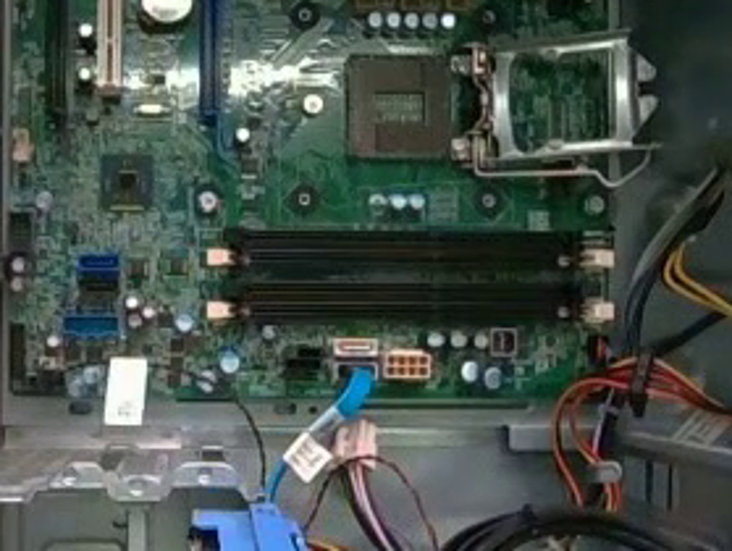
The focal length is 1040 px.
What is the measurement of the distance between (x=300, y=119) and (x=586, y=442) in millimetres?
172

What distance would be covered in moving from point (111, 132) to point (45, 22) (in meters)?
0.051

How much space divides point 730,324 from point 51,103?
29.6 centimetres

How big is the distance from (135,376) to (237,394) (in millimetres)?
70

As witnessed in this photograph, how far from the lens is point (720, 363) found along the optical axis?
0.461 meters

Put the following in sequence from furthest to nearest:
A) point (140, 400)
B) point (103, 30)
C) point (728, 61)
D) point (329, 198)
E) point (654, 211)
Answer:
point (654, 211) > point (329, 198) > point (103, 30) > point (728, 61) > point (140, 400)

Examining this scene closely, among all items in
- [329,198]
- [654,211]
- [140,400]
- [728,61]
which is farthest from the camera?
[654,211]

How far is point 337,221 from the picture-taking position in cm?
42.7

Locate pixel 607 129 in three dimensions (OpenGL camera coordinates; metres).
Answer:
(0.094, 0.058, -0.439)

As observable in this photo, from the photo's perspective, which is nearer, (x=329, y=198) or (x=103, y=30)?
(x=103, y=30)

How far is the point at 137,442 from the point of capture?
397 mm

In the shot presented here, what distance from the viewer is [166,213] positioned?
41.4 centimetres

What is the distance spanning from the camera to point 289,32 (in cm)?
42.8

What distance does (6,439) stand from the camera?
402 mm

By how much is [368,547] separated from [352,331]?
0.088 metres

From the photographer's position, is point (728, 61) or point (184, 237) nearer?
point (728, 61)

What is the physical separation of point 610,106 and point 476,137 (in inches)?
2.07

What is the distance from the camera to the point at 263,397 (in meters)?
0.419

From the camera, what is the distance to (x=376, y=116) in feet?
1.414

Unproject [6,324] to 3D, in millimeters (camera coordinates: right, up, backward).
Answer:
(-143, -19, -398)

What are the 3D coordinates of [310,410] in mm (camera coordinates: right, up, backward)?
(-23, -56, -427)

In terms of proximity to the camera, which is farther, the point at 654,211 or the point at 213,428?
the point at 654,211

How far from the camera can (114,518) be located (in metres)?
0.417
